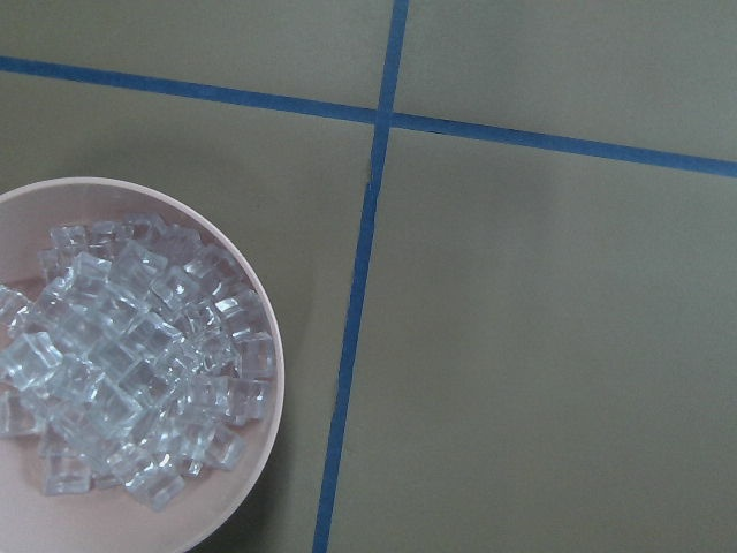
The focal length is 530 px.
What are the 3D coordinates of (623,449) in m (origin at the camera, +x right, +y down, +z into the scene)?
(0.175, 0.121, 0.367)

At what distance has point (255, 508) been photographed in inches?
14.38

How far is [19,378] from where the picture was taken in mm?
303

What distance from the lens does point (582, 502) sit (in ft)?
1.205

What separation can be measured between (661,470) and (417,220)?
0.242m

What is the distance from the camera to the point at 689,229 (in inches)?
14.43

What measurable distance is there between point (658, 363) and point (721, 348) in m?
0.045

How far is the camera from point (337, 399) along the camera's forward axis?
366 mm

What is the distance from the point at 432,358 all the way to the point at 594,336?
0.113m

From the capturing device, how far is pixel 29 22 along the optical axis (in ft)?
1.191

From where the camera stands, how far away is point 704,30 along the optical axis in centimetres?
36.5

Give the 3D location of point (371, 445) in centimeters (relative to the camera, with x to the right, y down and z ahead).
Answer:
(0.1, 11.7, 36.6)

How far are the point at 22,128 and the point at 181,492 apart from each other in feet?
0.874

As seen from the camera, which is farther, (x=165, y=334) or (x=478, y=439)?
(x=478, y=439)

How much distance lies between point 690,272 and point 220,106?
13.48 inches

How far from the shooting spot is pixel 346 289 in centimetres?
36.5

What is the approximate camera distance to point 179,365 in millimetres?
309

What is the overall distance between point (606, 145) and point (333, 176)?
18.9cm

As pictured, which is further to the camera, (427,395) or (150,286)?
(427,395)

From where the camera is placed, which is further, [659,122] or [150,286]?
[659,122]

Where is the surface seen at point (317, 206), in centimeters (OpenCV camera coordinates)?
(-3.6, -4.7, 36.5)
